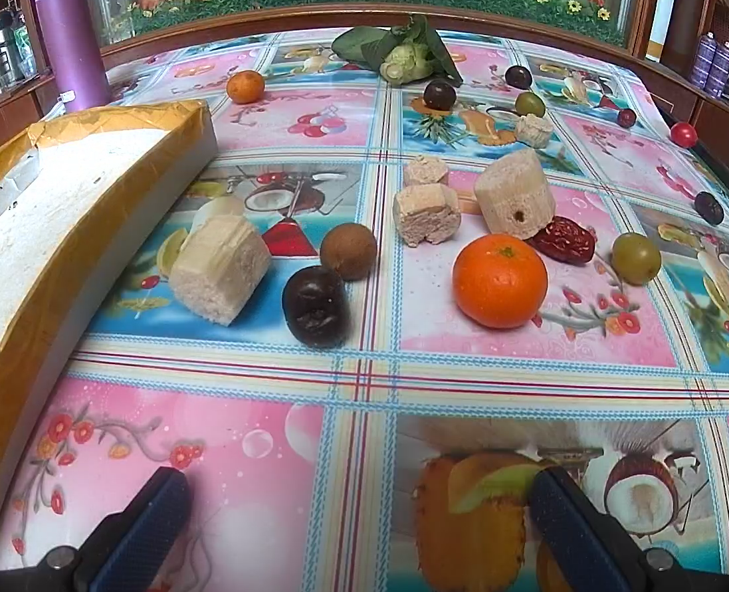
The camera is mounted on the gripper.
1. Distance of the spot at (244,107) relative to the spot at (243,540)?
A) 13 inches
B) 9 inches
A
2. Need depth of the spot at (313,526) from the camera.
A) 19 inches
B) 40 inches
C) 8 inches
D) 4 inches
D
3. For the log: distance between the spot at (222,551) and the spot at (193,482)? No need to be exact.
1 inch
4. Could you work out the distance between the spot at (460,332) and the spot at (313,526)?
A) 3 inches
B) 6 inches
A
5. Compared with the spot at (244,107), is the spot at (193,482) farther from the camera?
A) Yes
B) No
B
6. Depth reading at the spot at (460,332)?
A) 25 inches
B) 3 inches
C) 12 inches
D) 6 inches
D
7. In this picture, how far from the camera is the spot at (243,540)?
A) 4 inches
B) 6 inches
A
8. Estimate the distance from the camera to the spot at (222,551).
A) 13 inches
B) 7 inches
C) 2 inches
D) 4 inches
D
